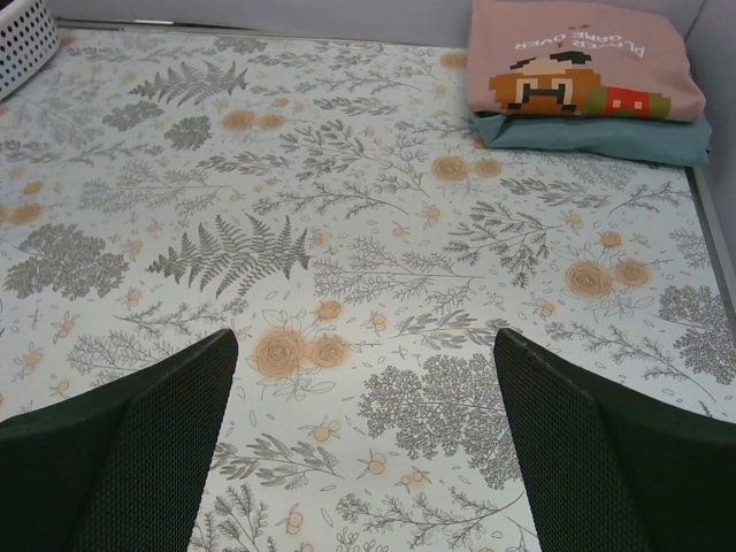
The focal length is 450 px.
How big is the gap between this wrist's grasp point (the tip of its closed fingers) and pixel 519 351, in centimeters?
4.9

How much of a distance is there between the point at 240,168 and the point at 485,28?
0.341m

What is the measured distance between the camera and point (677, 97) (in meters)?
0.446

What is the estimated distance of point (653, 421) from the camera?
74 millimetres

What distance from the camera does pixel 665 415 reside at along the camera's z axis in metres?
0.078

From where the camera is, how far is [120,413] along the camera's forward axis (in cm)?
8.1

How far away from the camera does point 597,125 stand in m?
0.464

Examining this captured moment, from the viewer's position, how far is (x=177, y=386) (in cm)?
10.3

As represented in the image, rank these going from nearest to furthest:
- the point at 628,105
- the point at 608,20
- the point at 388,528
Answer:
the point at 388,528, the point at 628,105, the point at 608,20

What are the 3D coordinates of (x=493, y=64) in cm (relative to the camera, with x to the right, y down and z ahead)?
(14.0, -24.1, 50.0)

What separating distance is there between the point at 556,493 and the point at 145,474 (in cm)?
8.7

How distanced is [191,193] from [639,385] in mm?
457

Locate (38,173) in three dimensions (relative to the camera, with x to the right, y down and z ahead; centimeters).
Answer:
(-37.7, -12.3, 50.9)

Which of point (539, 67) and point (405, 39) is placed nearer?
point (539, 67)

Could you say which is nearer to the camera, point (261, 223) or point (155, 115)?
point (261, 223)

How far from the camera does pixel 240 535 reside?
1.005 feet

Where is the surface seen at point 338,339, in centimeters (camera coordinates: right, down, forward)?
(-2.5, 4.9, 38.2)

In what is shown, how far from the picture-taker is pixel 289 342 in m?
0.383

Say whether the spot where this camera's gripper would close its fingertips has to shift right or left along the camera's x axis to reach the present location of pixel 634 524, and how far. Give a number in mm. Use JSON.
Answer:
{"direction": "right", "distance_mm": 43}

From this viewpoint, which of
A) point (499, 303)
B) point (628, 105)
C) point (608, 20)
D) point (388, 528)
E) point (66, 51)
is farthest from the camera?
point (66, 51)

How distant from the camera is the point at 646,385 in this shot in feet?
1.146

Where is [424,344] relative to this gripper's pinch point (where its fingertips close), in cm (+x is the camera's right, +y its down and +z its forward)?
(4.8, 3.3, 22.7)

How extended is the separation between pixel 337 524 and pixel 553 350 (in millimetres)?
214

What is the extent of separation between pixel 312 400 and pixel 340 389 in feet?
0.079

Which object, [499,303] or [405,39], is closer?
[499,303]

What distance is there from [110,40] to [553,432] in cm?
79.6

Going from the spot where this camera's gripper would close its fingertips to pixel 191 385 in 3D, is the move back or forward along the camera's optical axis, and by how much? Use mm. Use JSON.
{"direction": "back", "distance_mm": 38}
